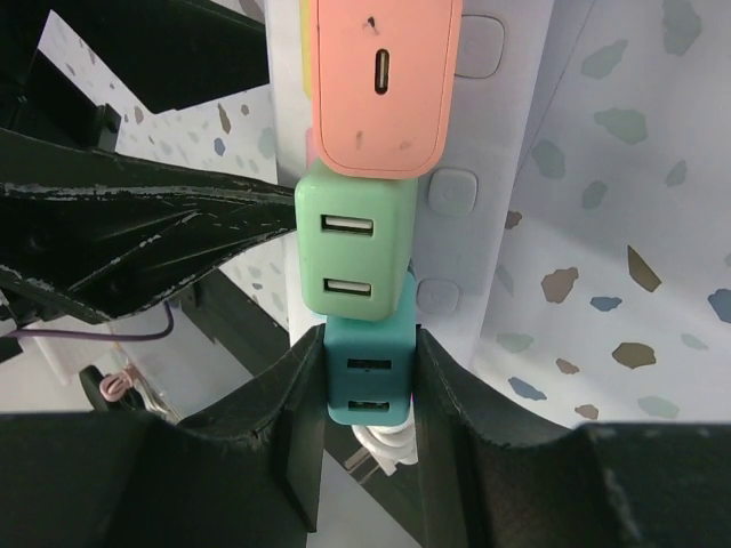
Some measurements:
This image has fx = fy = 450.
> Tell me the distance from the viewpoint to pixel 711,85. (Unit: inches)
4.9
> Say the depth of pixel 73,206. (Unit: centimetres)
12.0
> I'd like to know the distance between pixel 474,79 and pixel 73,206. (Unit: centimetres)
11.1
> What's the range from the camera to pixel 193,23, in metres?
0.165
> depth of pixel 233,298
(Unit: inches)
16.7
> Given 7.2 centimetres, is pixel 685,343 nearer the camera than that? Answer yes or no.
No
